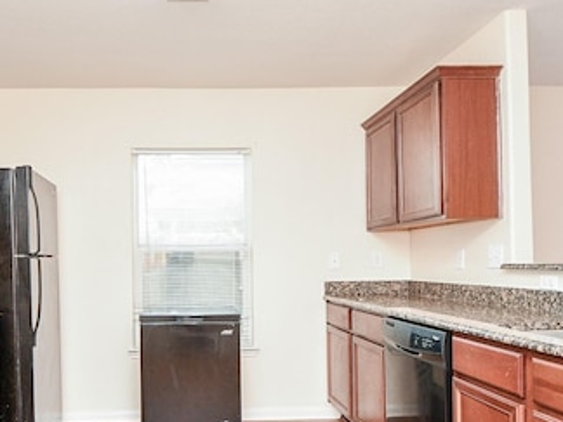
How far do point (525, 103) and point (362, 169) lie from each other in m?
1.24

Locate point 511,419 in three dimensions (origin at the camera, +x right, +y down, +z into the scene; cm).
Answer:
(77, 73, 192)

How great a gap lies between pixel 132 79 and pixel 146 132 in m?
0.39

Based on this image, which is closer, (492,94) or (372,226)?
(492,94)

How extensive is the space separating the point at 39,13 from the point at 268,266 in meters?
2.21

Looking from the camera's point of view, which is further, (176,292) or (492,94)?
(176,292)

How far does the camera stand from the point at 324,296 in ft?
12.7

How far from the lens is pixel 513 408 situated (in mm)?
1908

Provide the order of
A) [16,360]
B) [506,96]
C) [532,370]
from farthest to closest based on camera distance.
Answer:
[506,96], [16,360], [532,370]

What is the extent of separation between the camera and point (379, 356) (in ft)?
9.55

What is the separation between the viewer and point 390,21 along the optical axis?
3.04m

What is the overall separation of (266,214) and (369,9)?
60.3 inches

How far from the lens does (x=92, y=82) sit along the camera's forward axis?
3531 millimetres

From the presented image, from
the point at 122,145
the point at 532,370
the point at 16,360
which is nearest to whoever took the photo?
the point at 532,370

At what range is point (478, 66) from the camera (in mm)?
3022

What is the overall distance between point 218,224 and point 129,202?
67 cm

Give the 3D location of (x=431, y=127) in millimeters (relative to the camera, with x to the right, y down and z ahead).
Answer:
(774, -434, 3066)

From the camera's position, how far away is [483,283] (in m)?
3.14

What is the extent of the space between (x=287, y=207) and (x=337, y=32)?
4.20 feet

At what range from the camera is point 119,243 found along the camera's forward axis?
360 cm

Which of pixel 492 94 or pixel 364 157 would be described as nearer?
pixel 492 94

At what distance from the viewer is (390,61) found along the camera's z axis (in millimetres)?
3637

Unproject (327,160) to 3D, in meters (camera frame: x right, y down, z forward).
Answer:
(0.31, -0.36, 4.00)
